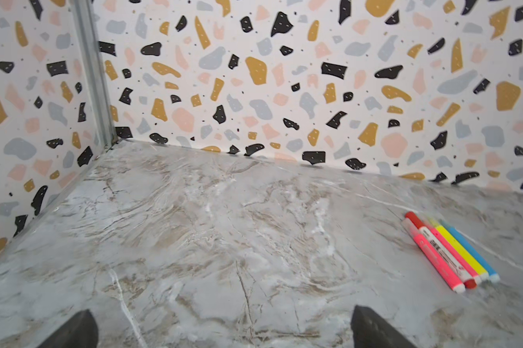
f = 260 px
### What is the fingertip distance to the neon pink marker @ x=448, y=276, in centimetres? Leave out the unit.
44.8

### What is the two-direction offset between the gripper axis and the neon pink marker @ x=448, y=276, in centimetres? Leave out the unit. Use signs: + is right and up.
33.0, -20.8

